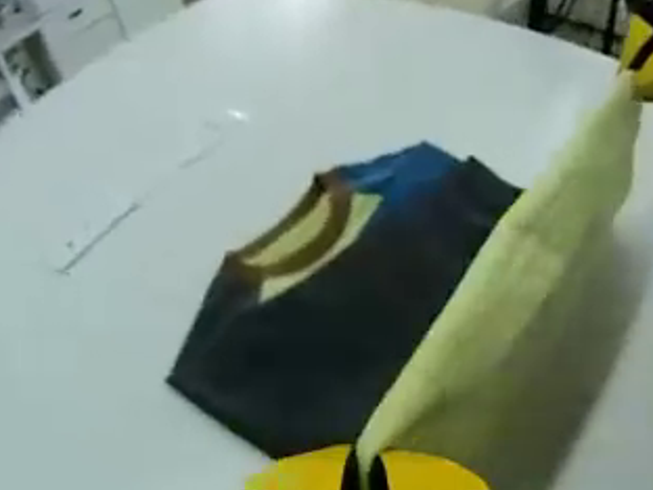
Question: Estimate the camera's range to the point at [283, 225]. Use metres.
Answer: About 0.408 m.

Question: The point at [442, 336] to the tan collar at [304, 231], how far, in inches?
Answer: Roughly 10.6 in.

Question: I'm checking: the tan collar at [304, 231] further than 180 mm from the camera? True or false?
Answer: True

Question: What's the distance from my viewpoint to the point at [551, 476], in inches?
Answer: It's about 9.0 in away.

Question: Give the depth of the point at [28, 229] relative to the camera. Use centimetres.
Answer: I'd estimate 49.6 cm.

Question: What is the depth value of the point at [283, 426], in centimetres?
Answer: It's 28.4 cm away.

